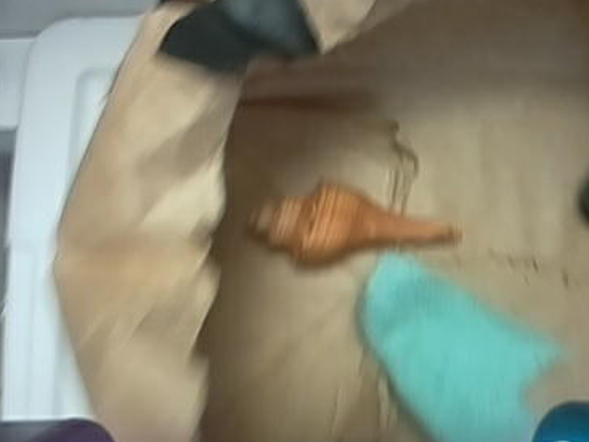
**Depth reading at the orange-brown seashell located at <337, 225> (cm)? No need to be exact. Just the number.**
21

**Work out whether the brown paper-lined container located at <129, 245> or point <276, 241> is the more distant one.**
point <276, 241>

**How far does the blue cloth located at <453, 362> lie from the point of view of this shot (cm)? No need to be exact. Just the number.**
20

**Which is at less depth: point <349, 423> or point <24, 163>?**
point <349, 423>

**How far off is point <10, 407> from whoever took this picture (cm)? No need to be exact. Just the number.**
23

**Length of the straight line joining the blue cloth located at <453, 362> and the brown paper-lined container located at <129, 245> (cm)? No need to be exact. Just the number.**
13

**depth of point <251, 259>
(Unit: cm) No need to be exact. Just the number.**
23

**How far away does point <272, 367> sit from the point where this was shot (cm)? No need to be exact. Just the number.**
22

